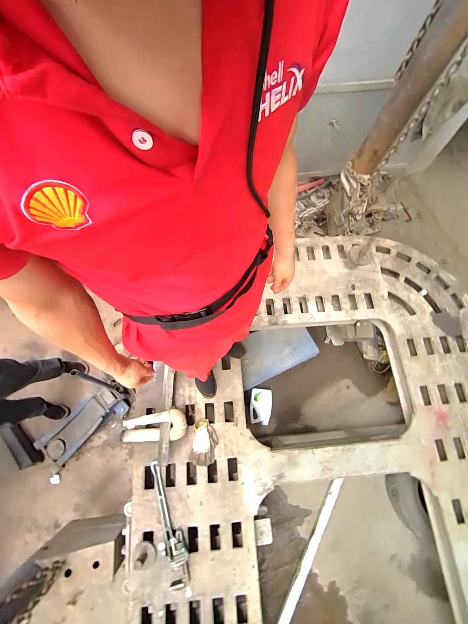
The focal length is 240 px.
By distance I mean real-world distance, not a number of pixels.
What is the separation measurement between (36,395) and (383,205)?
3324 mm

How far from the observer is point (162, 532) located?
115.5cm

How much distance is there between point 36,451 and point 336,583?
7.148 ft

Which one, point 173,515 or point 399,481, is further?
point 399,481

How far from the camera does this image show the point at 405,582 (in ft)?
4.81

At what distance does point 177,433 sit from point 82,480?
98.7 centimetres

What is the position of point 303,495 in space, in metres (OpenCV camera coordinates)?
(0.481, 1.262, 1.623)

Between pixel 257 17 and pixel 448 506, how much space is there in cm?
192.6

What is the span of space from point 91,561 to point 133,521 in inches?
9.17

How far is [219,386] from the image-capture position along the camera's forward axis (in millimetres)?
1358

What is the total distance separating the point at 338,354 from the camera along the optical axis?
1.97m

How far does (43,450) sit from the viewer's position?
1.67 metres

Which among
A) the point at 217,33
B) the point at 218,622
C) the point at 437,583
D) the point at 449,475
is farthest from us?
the point at 437,583

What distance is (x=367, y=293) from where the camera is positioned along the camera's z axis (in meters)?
1.60

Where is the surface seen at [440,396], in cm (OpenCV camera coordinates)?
(120.2, 49.3, 137.2)

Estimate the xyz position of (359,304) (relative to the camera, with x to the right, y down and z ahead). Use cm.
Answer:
(81.6, -4.8, 153.4)

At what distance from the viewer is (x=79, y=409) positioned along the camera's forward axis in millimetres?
1759

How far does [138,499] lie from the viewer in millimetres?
1186

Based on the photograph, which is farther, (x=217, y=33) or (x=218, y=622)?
(x=218, y=622)

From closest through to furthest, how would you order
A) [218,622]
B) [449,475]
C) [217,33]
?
[217,33] < [218,622] < [449,475]

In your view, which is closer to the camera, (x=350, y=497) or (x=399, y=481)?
(x=399, y=481)

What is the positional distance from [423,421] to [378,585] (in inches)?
43.54

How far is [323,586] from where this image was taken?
1489mm
